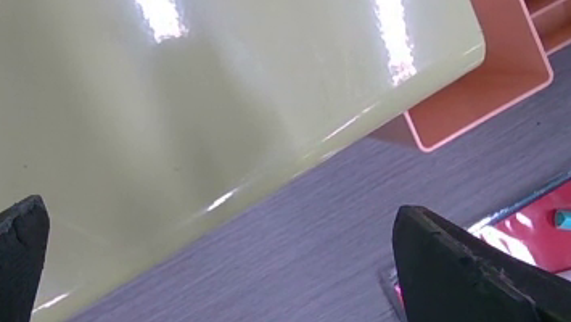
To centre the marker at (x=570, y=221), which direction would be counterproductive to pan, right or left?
left
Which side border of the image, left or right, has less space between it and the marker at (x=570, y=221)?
right
